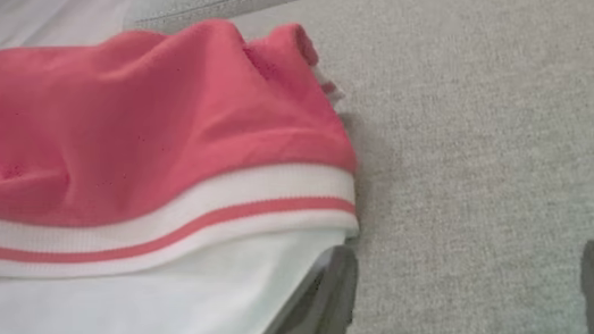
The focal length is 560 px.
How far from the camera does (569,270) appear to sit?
0.375ft

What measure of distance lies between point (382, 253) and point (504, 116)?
60 millimetres

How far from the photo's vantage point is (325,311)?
9.2 cm

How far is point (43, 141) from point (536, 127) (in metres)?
0.134

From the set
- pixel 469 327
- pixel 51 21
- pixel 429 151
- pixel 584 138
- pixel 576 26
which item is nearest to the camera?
pixel 469 327

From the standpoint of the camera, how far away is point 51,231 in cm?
16.8

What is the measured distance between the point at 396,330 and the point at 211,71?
3.47 inches

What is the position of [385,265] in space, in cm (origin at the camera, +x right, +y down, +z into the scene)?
(2.1, 2.4, 13.8)

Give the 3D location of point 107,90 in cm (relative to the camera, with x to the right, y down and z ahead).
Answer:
(-4.8, -2.0, 16.9)

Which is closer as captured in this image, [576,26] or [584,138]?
[584,138]

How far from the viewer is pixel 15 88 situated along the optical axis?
0.175 metres

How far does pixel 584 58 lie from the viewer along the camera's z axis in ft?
0.563

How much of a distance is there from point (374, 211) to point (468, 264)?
3.4cm

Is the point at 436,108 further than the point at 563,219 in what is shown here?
Yes

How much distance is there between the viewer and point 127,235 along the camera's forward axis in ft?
0.539

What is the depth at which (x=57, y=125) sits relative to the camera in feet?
0.557

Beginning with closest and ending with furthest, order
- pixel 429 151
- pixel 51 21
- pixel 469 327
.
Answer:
pixel 469 327 < pixel 429 151 < pixel 51 21

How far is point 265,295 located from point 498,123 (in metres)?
0.083

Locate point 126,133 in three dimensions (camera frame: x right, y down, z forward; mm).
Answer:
(-44, -8, 170)

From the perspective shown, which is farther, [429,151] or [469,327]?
[429,151]

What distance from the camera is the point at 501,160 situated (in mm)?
149

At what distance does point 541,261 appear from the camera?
0.391 feet

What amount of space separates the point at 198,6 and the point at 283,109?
1.324 ft
